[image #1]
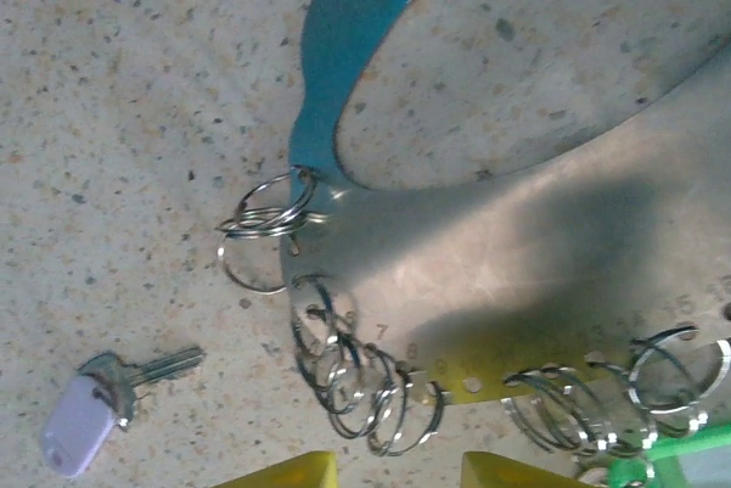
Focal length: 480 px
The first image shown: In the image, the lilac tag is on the left.
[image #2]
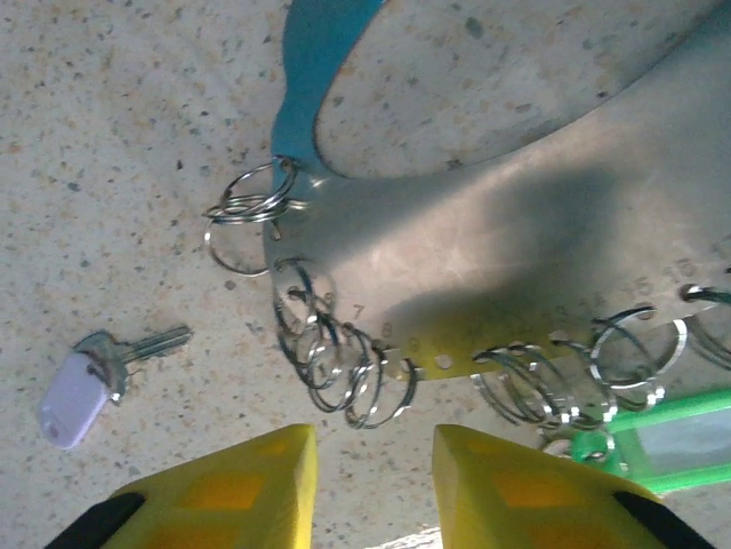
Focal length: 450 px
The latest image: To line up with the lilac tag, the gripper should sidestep left.
